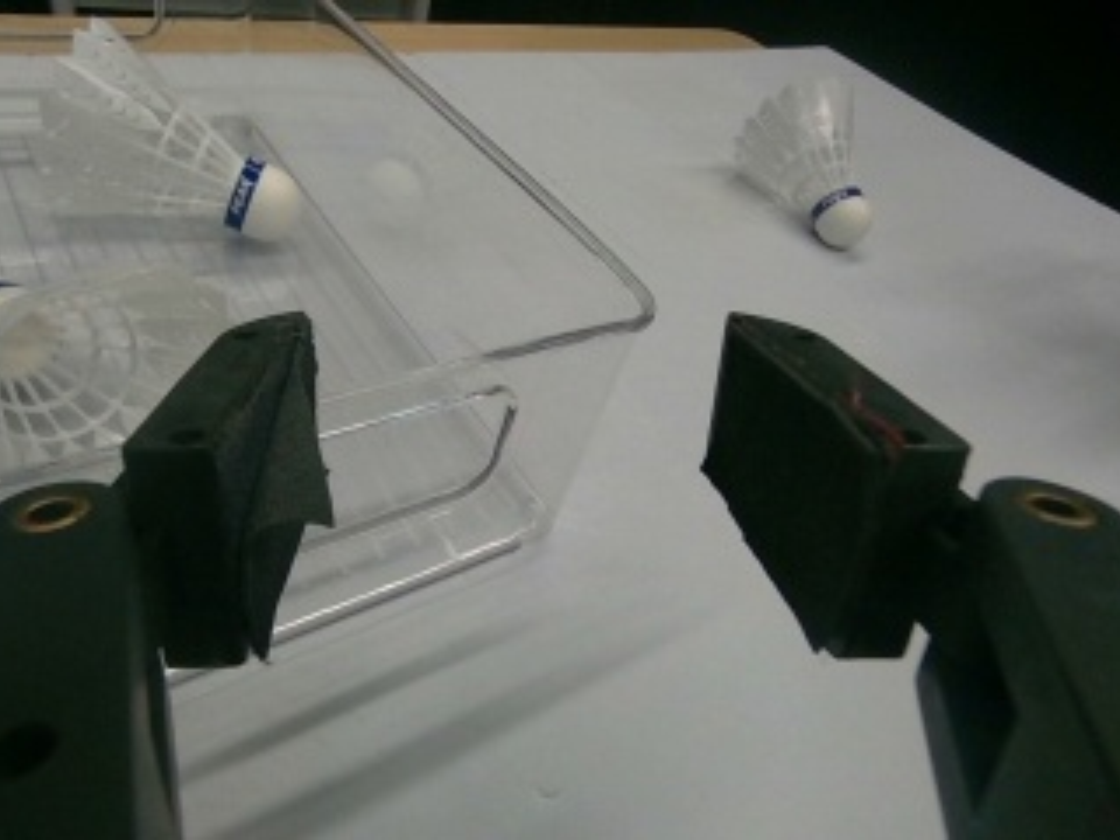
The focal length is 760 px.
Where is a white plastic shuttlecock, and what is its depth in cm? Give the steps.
Position in the image: (796, 131)
Opposite edges: (788, 87), (809, 222)
Apparent size = √((809 − 788)² + (222 − 87)²) = 137 px
Real size ≈ 6.7 cm
Distance = focal length × real size ÷ apparent size = 760 × 6.7 ÷ 137 = 37.2 cm
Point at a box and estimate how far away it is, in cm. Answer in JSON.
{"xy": [481, 309], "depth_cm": 22.6}
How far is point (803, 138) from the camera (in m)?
0.375
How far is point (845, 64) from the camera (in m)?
0.619
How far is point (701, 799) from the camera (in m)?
0.169
